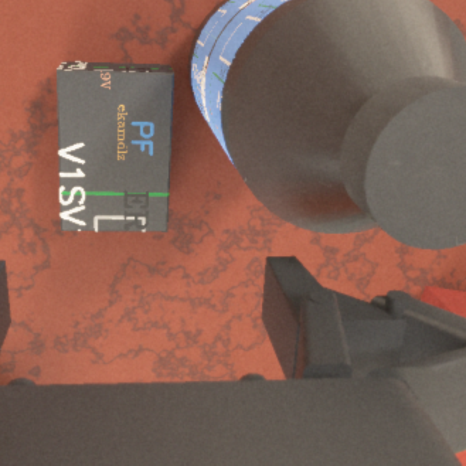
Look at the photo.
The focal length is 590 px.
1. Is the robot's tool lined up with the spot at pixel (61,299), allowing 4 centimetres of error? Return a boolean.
False
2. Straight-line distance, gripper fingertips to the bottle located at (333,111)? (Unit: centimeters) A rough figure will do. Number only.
6
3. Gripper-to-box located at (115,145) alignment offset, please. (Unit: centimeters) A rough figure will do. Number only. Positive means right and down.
(-1, -1)
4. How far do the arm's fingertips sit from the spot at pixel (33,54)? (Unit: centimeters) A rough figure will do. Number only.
14
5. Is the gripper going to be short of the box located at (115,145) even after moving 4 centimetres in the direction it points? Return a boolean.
True
